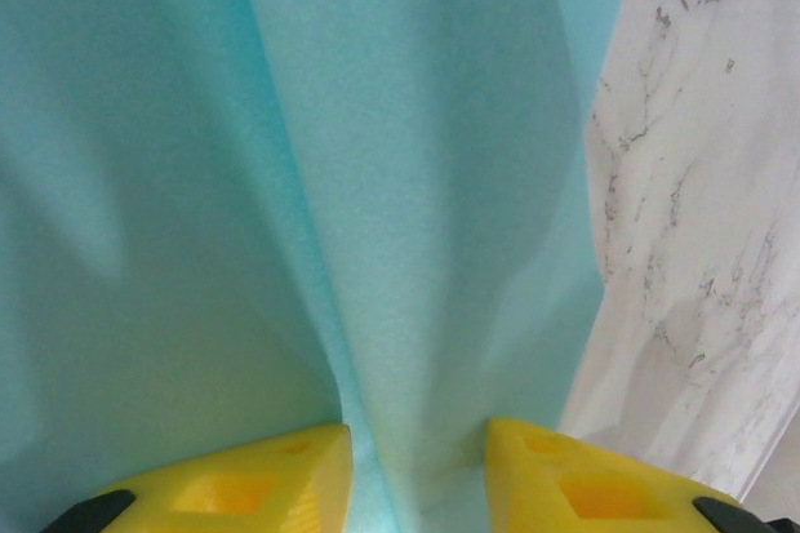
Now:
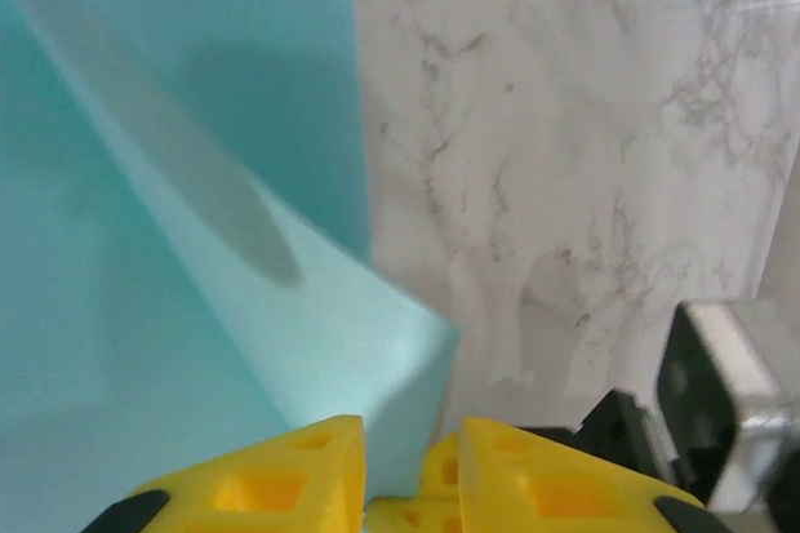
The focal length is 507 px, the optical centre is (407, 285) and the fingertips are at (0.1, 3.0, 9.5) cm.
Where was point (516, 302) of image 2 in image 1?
[649, 336]
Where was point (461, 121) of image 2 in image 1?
[669, 103]
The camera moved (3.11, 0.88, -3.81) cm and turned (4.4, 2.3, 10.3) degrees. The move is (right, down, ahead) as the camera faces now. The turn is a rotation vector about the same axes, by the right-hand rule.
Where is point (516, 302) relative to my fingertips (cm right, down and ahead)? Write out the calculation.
In image 1: (649, 336)
Lens distortion: small
With the camera's turn undone = (649, 336) rotated by (-4.4, -2.3, -10.3) degrees = (635, 332)
Parallax in x = 635 - 516 = 119 px
Pixels from centre = 635 - 407 = 228 px
Depth = (focal length × move right - pixels from centre × move ahead) / parallax = (507 × 3.11 - 228 × (-3.81)) / 119 = (1576.77 - (-868.68)) / 119 = 2445.45 / 119 = 20.5 cm
Right of the camera = (x - centre x) × depth / focal length = (516 - 407) × 20.5 / 507 = 4.4 cm
Down from the camera = (y - centre y) × depth / focal length = (302 - 285) × 20.5 / 507 = 0.7 cm
Offset = (right, down, depth) - fingertips = (4.4, 0.7, 20.5) - (0.1, 3.0, 9.5) = (4.3, -2.3, 11.0) cm
Between the fingers? no
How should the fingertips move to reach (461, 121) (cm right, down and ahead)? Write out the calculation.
In image 1: (669, 103)
Lens distortion: small
With the camera's turn undone = (669, 103) rotated by (-4.4, -2.3, -10.3) degrees = (606, 109)
Parallax in x = 606 - 461 = 145 px
Pixels from centre = 606 - 407 = 199 px
Depth = (focal length × move right - pixels from centre × move ahead) / parallax = (507 × 3.11 - 199 × (-3.81)) / 145 = (1576.77 - (-758.19)) / 145 = 2334.96 / 145 = 16.1 cm
Right of the camera = (x - centre x) × depth / focal length = (461 - 407) × 16.1 / 507 = 1.7 cm
Down from the camera = (y - centre y) × depth / focal length = (121 - 285) × 16.1 / 507 = -5.2 cm
Offset = (right, down, depth) - fingertips = (1.7, -5.2, 16.1) - (0.1, 3.0, 9.5) = (1.6, -8.2, 6.6) cm
Between the fingers? no
